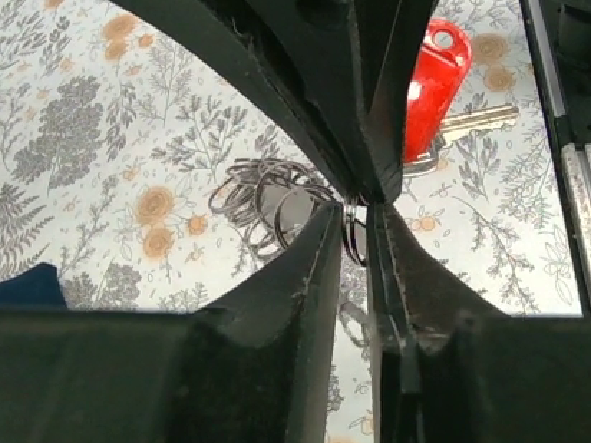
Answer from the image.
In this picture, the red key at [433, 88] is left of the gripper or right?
Right
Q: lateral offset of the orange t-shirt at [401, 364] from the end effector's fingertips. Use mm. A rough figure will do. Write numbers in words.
Can't see any orange t-shirt
